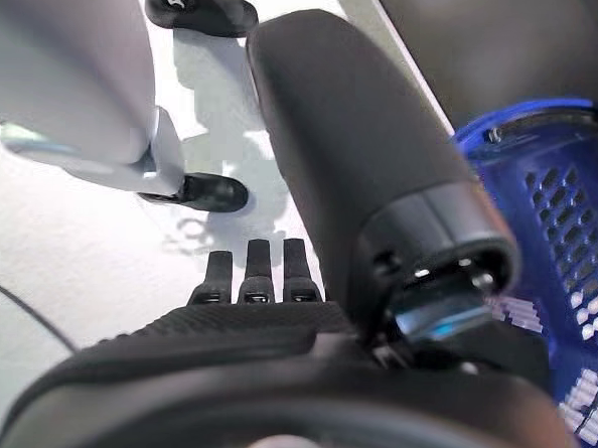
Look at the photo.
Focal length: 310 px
I'd like the distance from the camera to the surface at 276,102. Round it.
Close to 7 cm.

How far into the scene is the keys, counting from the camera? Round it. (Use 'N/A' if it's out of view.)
N/A

Quick one: the surface at 424,436 nearer the lens than the basket? Return a boolean. (Use 'N/A' if it's out of view.)
True

